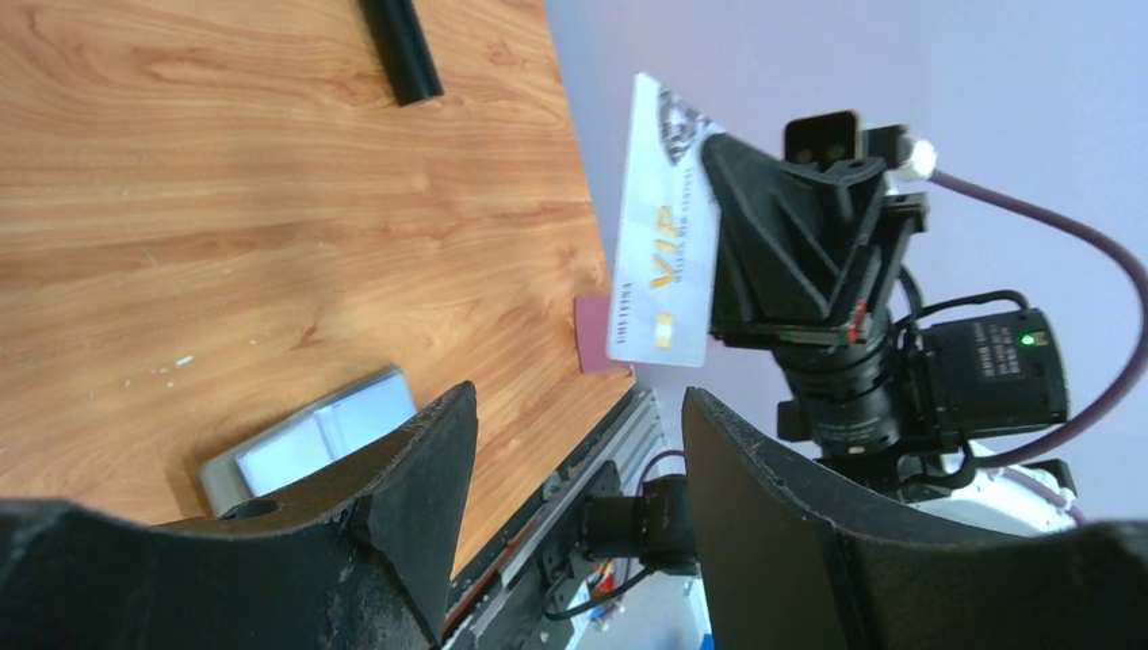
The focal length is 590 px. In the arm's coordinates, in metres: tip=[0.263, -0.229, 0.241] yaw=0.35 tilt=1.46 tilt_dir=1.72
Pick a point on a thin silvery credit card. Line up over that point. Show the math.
Thin silvery credit card: at (668, 230)
Where the gripper would land: (104, 480)
Gap right in the picture: about 0.023 m
Gap up in the picture: about 0.060 m
Picture right, in the arm's axes = (cos(yaw), sin(yaw)) = (cos(0.35), sin(0.35)) = (0.939, 0.343)
Picture up, in the arm's axes = (-sin(yaw), cos(yaw)) = (-0.343, 0.939)
Move = gap right * picture right + gap up * picture up = 0.023 * (0.939, 0.343) + 0.060 * (-0.343, 0.939) = (0.001, 0.064) m
Target = tip + move = (0.263, -0.229) + (0.001, 0.064) = (0.264, -0.165) m
Length of the move = sqrt(0.001^2 + 0.064^2) = 0.064 m
Lined up before the move (within 0.02 m)? 0.064 >= 0.02, so no
